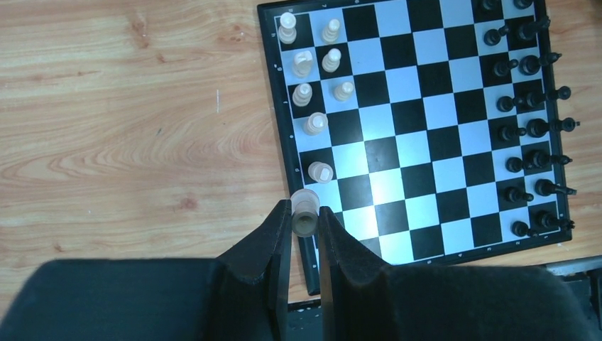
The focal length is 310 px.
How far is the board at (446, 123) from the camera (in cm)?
31.6
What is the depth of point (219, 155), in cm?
30.1
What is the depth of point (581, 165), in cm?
33.3
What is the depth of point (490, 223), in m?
0.310
